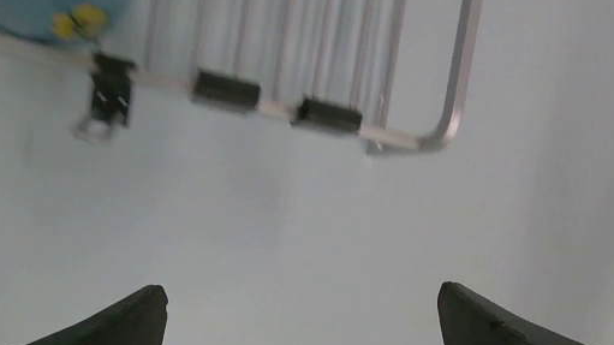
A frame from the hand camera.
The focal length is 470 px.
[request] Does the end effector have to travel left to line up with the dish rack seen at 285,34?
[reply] Yes.
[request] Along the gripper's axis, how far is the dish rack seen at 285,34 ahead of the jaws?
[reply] It's 21.2 cm.
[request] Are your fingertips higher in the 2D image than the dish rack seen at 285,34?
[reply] No.
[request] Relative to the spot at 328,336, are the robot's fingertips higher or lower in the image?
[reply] The robot's fingertips are higher in the image.
